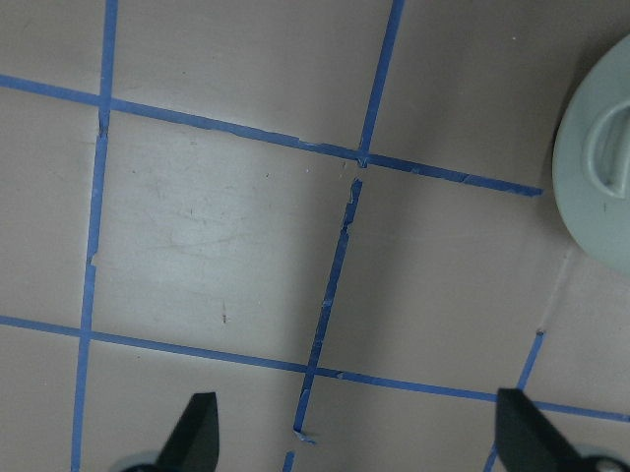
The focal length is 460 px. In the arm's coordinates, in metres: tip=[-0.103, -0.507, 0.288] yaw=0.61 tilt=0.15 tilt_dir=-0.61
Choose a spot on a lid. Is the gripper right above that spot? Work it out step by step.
Lid: at (592, 151)
Going straight down, the gripper lands at: (315, 220)
Gap right in the image ~ 0.208 m
Gap up in the image ~ 0.067 m
Image right, in the arm's axes = (cos(yaw), sin(yaw)) = (cos(0.61), sin(0.61)) = (0.820, 0.573)
Image up, in the arm's axes = (-sin(yaw), cos(yaw)) = (-0.573, 0.820)
Move = gap right * image right + gap up * image up = 0.208 * (0.820, 0.573) + 0.067 * (-0.573, 0.820) = (0.132, 0.174) m
Goal = tip + move = (-0.103, -0.507) + (0.132, 0.174) = (0.029, -0.333) m
Distance to move = sqrt(0.132**2 + 0.174**2) = 0.218 m
Lined up (within 0.02 m)? 0.218 >= 0.02, so no
